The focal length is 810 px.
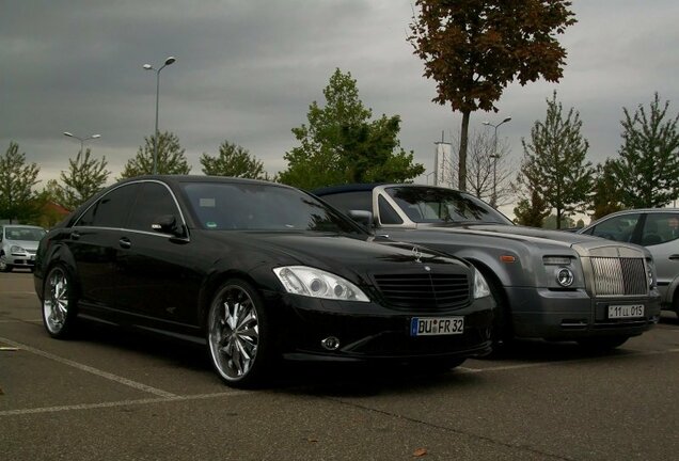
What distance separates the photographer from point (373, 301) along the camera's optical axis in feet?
16.7

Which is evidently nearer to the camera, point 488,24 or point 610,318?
point 610,318

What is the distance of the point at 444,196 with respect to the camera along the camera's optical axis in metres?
8.80

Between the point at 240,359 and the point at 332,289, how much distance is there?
0.84 meters

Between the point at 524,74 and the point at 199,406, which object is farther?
the point at 524,74

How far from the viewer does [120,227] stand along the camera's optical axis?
6949 mm

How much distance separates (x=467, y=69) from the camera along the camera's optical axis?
53.2 ft

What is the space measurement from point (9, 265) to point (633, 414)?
2273 cm

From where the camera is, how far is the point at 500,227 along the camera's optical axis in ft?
26.0

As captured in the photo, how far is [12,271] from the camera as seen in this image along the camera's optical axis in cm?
2578

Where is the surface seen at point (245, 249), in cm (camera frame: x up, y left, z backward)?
(-13, 64, -549)

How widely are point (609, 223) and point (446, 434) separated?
788 cm

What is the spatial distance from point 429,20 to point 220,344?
12225mm

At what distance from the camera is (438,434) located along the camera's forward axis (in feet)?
13.9

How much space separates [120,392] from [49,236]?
3459mm

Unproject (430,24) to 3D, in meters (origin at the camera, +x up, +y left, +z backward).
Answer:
(4.15, -1.83, -16.34)

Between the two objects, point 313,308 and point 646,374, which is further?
point 646,374

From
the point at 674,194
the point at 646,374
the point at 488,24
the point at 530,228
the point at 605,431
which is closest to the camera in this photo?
the point at 605,431

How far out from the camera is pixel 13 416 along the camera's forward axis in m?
4.47

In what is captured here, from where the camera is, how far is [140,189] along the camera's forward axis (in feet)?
23.1

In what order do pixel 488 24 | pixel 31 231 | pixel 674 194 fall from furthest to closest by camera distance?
pixel 674 194 → pixel 31 231 → pixel 488 24

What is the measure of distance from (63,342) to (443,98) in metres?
10.9

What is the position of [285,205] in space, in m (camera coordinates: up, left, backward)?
(0.21, 0.44, -6.66)
